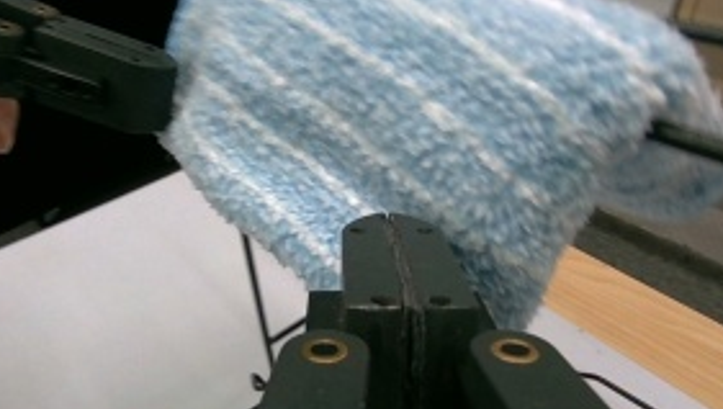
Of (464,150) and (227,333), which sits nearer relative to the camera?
(464,150)

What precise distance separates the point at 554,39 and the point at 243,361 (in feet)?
1.081

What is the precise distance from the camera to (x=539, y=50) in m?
0.123

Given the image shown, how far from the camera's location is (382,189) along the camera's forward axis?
141 millimetres

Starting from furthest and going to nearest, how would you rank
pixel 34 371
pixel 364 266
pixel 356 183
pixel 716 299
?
pixel 716 299, pixel 34 371, pixel 356 183, pixel 364 266

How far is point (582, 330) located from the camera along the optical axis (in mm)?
401

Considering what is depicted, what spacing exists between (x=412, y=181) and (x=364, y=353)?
0.065 m

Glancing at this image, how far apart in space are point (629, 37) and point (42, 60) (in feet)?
0.519

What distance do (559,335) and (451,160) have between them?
1.045 ft

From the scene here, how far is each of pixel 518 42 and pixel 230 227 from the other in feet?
1.386

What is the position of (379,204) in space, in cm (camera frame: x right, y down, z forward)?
(0.4, 0.0, 13.9)

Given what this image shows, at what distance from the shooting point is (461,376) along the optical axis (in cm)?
7.8

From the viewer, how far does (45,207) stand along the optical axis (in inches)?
56.61

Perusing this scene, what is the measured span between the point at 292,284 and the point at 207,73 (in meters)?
0.298

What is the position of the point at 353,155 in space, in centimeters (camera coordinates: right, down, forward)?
(-0.2, -1.3, 14.7)

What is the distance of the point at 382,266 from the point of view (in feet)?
0.297

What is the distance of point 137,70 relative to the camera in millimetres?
165

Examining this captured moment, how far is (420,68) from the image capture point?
0.137 m

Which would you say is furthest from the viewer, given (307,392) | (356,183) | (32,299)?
(32,299)

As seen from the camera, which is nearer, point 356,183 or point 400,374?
point 400,374

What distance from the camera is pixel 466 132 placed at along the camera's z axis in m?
0.131

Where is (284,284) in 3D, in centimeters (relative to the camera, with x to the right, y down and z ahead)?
(-6.3, 6.5, 45.0)
